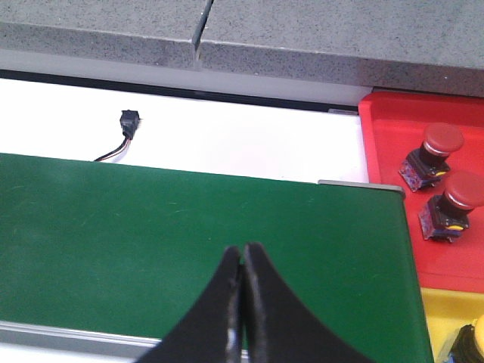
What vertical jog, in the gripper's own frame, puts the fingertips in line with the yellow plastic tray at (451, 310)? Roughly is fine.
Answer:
158 millimeters down
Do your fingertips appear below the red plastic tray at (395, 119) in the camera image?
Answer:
yep
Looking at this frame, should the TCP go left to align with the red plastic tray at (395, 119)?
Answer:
nope
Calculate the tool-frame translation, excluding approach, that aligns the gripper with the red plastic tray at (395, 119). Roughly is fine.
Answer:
194 millimeters right / 33 millimeters down
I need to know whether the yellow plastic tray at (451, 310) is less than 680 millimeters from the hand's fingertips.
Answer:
yep
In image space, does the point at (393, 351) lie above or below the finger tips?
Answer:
below
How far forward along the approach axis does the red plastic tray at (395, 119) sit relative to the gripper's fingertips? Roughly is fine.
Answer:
378 millimeters
